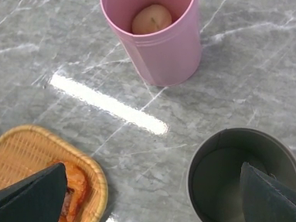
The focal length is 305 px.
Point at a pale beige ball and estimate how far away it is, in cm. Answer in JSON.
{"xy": [150, 19], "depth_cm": 41.0}
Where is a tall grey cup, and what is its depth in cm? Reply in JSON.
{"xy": [217, 186], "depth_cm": 41.3}
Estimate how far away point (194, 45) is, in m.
0.388
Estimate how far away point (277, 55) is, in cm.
44.1
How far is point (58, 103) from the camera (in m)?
0.478
